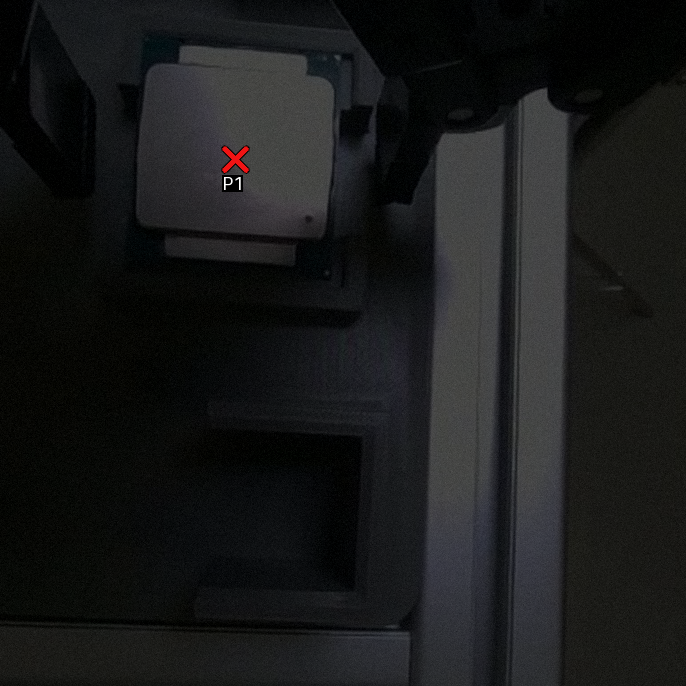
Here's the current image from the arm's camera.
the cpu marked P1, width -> 42 millimetres.
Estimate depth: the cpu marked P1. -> 147 millimetres.
